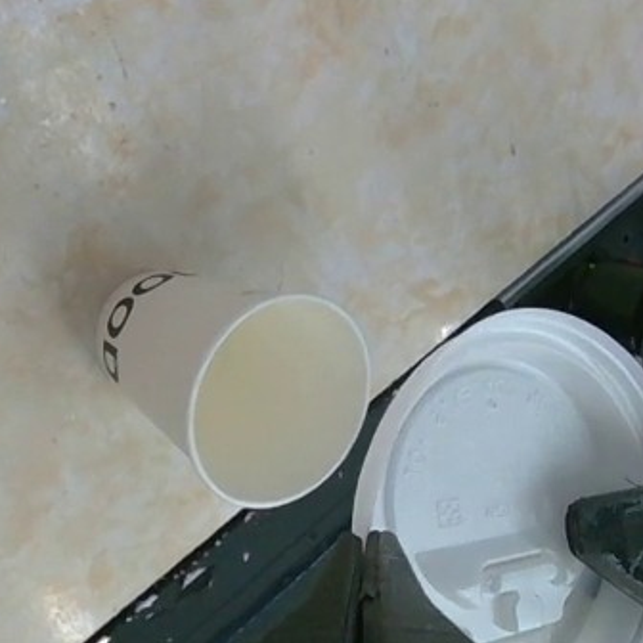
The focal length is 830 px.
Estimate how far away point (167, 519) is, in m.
0.448
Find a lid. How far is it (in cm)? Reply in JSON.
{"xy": [523, 425], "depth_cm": 17.8}
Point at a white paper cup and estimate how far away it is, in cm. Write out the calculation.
Location: (265, 381)
Opposite edges: (106, 371), (362, 415)
Apparent size = sqrt((362 - 106)**2 + (415 - 371)**2) = 260 px
Actual size ~ 11.4 cm
Depth = focal length * actual size / apparent size = 830 * 11.4 / 260 = 36.4 cm
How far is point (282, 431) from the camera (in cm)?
36.8
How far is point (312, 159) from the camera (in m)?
0.428
